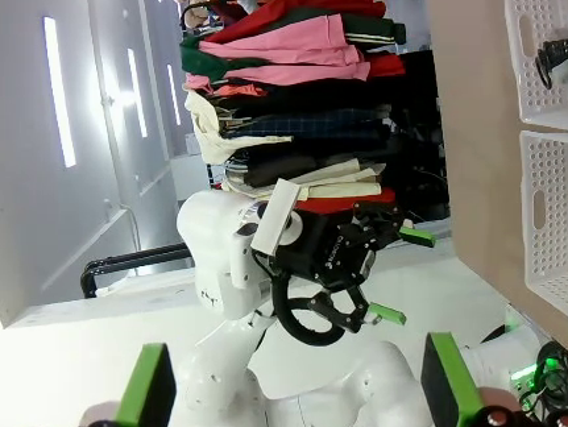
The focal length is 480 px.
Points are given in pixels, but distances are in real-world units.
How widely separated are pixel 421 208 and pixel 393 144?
669 millimetres

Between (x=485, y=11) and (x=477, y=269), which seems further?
(x=477, y=269)

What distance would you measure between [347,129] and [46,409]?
2000 mm

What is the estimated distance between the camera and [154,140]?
557.7cm

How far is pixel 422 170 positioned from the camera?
2.744m

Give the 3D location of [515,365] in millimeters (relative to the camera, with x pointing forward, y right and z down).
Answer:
(899, 491, 325)

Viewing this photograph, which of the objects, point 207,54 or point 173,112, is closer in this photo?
point 207,54

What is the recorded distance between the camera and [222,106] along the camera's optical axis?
77.41 inches

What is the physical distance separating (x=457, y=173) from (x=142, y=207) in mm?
4164

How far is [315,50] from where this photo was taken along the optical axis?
1.756 m

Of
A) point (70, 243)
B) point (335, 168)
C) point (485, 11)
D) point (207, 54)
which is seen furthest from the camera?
point (70, 243)

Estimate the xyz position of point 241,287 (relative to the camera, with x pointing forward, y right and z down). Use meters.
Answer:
(0.584, -0.052, 0.092)

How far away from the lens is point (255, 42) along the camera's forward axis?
1.783m

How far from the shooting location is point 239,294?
0.599 m

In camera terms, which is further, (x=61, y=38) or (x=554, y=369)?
(x=61, y=38)

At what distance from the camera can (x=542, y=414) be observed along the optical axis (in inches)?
32.70

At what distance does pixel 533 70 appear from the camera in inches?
20.22

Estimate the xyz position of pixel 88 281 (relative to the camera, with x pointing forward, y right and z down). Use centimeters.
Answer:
(224.5, -97.6, 34.0)

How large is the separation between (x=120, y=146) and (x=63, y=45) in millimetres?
1253

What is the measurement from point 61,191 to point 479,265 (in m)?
2.781

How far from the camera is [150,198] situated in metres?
5.000

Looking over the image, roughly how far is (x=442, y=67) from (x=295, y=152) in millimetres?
1144

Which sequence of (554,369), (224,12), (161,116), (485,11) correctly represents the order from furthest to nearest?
(161,116) → (224,12) → (554,369) → (485,11)
